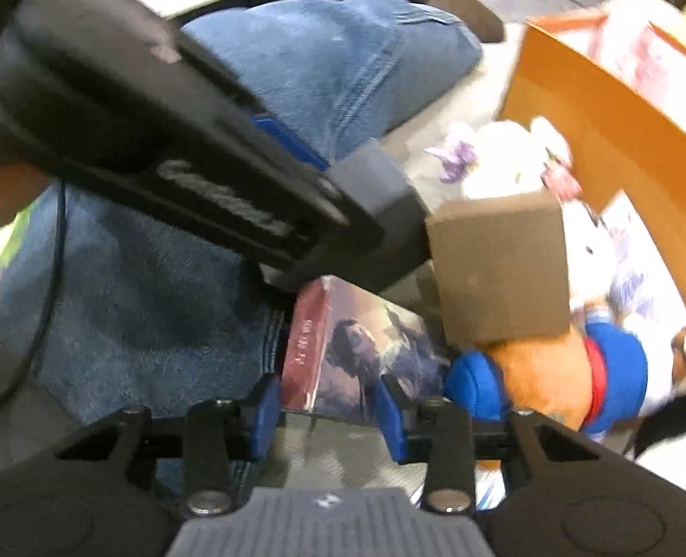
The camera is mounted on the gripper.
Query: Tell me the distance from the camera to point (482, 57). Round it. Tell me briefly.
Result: 36 cm, roughly.
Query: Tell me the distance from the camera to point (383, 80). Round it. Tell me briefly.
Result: 24 cm, roughly.
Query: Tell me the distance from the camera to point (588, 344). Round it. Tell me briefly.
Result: 17 cm, roughly.
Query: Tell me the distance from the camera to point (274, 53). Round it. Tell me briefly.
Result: 20 cm, roughly.
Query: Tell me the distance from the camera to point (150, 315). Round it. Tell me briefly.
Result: 16 cm, roughly.
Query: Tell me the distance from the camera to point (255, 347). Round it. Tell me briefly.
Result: 17 cm, roughly.
